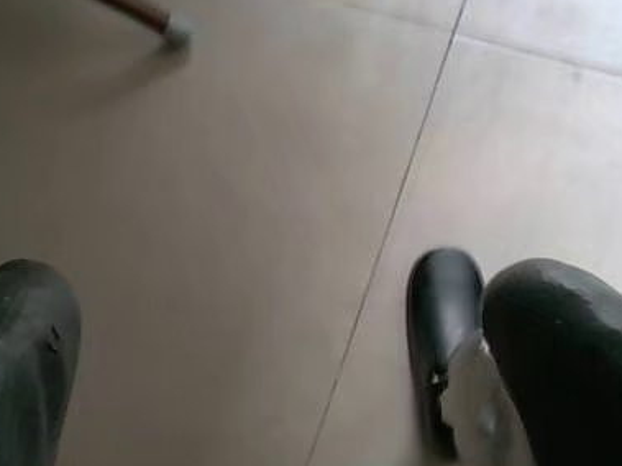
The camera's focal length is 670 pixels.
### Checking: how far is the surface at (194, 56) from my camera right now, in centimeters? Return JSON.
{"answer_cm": 71.2}

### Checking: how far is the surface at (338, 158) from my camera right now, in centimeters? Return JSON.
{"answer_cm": 69.9}

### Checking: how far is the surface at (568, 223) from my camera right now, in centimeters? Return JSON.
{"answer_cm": 68.0}

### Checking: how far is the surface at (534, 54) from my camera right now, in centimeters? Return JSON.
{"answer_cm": 68.5}

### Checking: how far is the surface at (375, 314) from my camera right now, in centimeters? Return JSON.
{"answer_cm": 69.4}

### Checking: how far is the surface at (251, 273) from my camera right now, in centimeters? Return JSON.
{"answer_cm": 70.6}

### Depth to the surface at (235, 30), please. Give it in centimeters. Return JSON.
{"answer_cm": 70.9}

